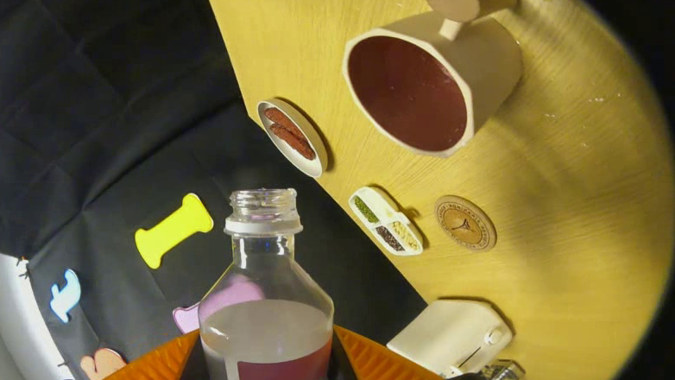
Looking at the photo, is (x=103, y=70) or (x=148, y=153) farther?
(x=148, y=153)

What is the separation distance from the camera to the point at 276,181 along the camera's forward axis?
2.816 ft

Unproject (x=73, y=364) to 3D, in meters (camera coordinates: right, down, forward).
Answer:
(-1.020, 0.811, 0.533)

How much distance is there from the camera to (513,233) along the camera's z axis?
304 millimetres

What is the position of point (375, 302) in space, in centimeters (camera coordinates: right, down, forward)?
(11.4, 34.1, 70.5)

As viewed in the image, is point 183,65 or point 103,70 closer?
point 103,70

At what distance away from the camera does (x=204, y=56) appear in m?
0.801

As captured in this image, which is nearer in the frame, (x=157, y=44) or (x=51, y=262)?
(x=157, y=44)

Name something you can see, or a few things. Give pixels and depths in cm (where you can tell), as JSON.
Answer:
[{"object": "table", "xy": [574, 177]}, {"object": "cup", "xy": [432, 70]}, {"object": "coaster", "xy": [465, 223], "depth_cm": 36.8}, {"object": "bottle", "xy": [266, 342], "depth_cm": 8.9}]

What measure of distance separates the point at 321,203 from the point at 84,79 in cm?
87.1

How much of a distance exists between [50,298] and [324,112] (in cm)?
138.4

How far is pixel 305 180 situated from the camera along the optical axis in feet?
2.820

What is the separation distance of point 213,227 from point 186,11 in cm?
81.1

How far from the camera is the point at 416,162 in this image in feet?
1.280

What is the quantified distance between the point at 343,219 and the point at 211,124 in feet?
2.106

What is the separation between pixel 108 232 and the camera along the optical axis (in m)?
0.783

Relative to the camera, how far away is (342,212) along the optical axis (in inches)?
32.01

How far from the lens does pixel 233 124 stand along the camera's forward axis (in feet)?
3.163
